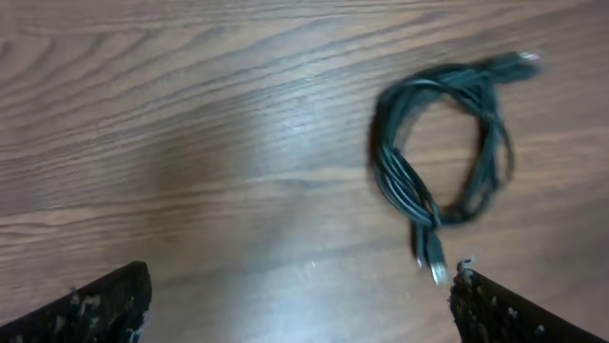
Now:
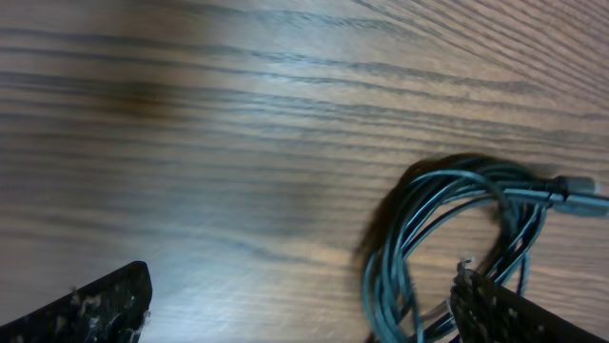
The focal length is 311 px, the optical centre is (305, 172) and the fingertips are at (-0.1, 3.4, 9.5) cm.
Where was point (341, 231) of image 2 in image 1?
[351, 154]
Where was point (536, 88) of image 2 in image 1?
[442, 12]
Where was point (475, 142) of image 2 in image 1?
[418, 63]
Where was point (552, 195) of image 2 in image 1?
[481, 73]
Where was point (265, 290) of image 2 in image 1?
[317, 209]
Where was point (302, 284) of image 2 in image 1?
[341, 199]
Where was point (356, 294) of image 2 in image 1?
[382, 197]
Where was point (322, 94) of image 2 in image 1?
[301, 74]
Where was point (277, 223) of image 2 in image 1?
[306, 161]
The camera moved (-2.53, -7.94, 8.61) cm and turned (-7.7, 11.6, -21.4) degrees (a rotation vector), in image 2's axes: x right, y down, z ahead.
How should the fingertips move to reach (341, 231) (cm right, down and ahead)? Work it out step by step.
Match in image 1: (351, 154)
Lens distortion: small
Corrected for the turn = (351, 154) rotated by (7.7, -11.6, 21.4) degrees = (300, 119)
Disparity in y = 119 - 231 = -112 px
Pixels from centre = 119 - 172 = -53 px
Depth = (focal length × move down - pixels from centre × move ahead) / disparity = (311 × (-7.94) - (-53) × 8.61) / (-112) = (-2469.34 - (-456.33)) / (-112) = -2013.01 / (-112) = 18.0 cm
Right of the camera = (x - centre x) × depth / focal length = (341 - 305) × 18.0 / 311 = 2.1 cm
Down from the camera = (y - centre y) × depth / focal length = (231 - 172) × 18.0 / 311 = 3.4 cm
From the fingertips = (right, down, depth) - fingertips = (2.1, 3.4, 18.0) - (-0.1, 3.4, 9.5) = (2.2, 0.0, 8.5) cm
Between the fingers? no
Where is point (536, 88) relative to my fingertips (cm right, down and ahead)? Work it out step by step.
Match in image 1: (442, 12)
Lens distortion: small
Corrected for the turn = (442, 12) rotated by (7.7, -11.6, 21.4) degrees = (434, 23)
Disparity in x = 434 - 536 = -102 px
Pixels from centre = 434 - 305 = 129 px
Depth = (focal length × move right - pixels from centre × move ahead) / disparity = (311 × (-2.53) - 129 × 8.61) / (-102) = (-786.83 - 1110.69) / (-102) = -1897.52 / (-102) = 18.6 cm
Right of the camera ≈ 14.0 cm
Down from the camera ≈ -5.1 cm
From the fingertips = (right, down, depth) - fingertips = (14.0, -5.1, 18.6) - (-0.1, 3.4, 9.5) = (14.1, -8.5, 9.1) cm
Between the fingers? no
